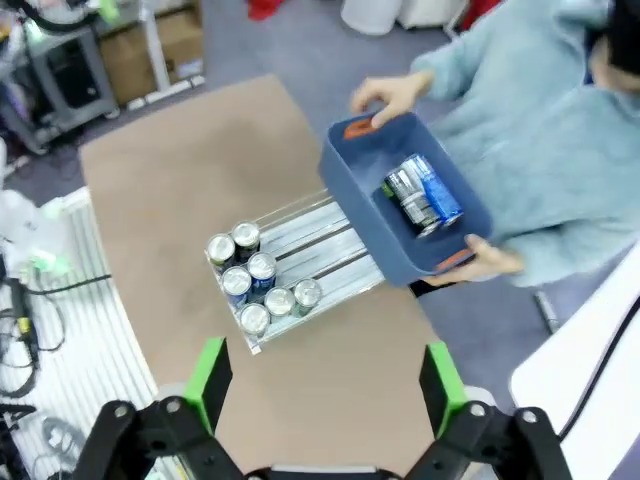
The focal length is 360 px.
the dispenser at [330, 241] distance from lens: 81.5 cm
distance from camera to pixel [284, 211]: 82.5 cm
closer to camera (pixel [166, 63] vs pixel [399, 465]): pixel [399, 465]
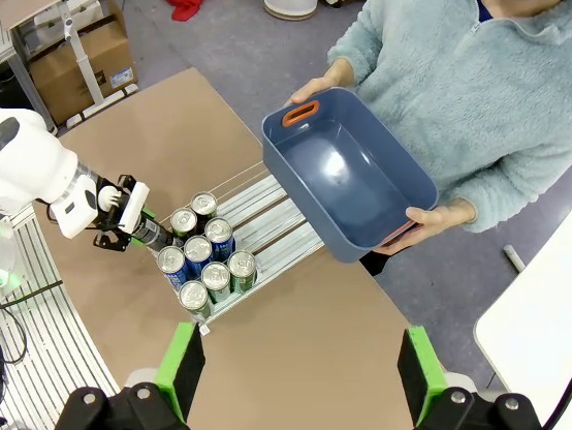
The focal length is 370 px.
the bin at [347, 179] distance from lens: 68.7 cm
distance from camera to the dispenser at [263, 221]: 84.9 cm
closer to camera (pixel [463, 337] vs the tabletop at [306, 335]): the tabletop at [306, 335]
